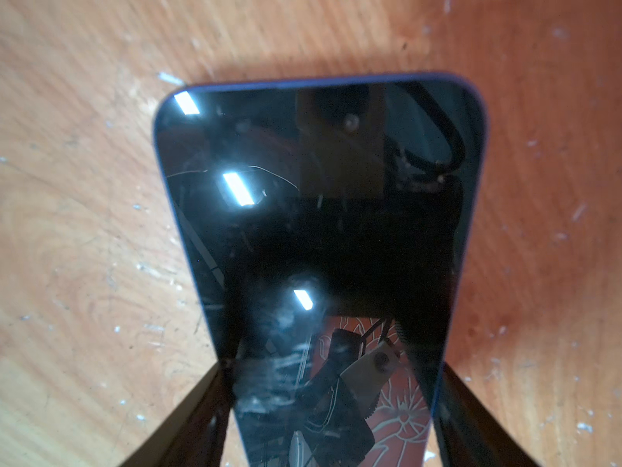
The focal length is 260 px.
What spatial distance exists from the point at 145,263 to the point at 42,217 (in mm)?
27

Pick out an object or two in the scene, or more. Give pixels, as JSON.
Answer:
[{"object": "phone", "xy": [312, 243]}]

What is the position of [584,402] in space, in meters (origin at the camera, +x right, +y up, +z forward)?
(0.106, -0.062, 0.097)

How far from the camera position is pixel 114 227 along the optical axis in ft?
0.244

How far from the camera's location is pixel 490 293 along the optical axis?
0.077m

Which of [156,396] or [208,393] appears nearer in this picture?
[208,393]

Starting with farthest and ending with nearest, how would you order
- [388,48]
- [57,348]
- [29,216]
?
[57,348]
[29,216]
[388,48]

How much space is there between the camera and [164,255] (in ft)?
0.253

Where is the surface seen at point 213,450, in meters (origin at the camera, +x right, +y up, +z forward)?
(-0.030, -0.064, 0.086)

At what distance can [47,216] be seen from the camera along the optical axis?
7.4 centimetres

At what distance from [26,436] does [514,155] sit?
0.199 meters

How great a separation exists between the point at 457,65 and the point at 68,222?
10.4 centimetres

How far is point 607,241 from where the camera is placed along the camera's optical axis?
0.068m

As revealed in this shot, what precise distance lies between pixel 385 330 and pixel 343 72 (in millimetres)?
61

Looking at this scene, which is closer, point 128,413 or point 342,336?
point 342,336

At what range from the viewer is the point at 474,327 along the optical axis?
0.083 m

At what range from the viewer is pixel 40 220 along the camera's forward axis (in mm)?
75

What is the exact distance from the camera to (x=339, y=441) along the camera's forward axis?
0.092 m
